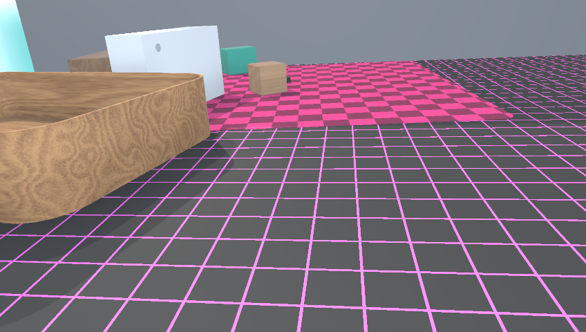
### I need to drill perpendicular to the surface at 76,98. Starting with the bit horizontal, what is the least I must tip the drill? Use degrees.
0

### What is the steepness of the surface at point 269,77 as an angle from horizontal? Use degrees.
90

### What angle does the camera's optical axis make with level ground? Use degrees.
21

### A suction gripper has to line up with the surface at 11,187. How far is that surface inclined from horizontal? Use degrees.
90

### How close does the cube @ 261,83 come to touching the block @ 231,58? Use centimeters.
12.6

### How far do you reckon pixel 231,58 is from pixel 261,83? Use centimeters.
15.9

